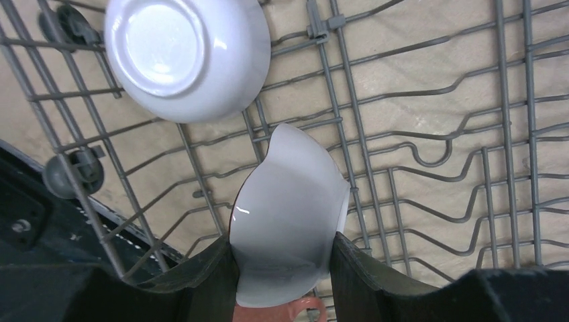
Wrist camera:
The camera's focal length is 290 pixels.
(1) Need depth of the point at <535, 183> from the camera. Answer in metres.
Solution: 0.22 metres
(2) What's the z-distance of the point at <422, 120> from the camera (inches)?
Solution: 9 inches
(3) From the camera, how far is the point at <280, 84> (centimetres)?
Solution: 22 centimetres
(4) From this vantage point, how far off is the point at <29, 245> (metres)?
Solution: 0.30 metres
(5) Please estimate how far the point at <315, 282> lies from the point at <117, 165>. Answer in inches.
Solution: 6 inches
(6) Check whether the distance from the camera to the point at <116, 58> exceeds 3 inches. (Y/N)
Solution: Y
